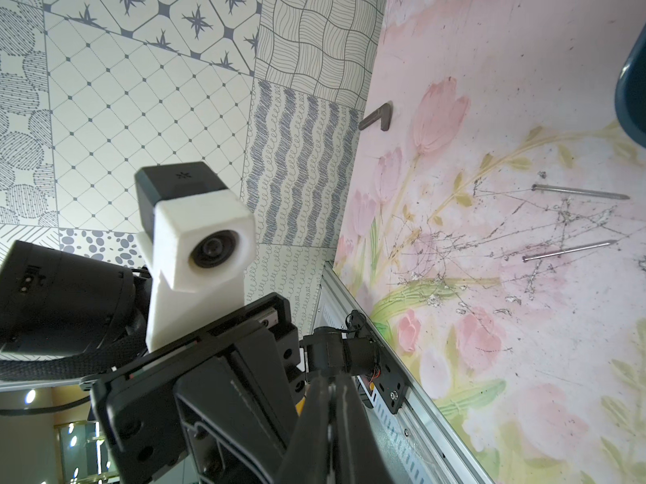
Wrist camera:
Of the spot at (619,92) and the spot at (636,270), the shallower in depth is the spot at (619,92).
From the viewpoint of this photo, the spot at (577,380) is 24cm away.
The distance from the camera to the spot at (120,160) is 55cm.
The depth of the spot at (522,402) is 29cm.
The direct distance between the spot at (619,92) and the spot at (522,402) works out to 28cm.
The spot at (434,119) has a depth from the camera of 42cm.
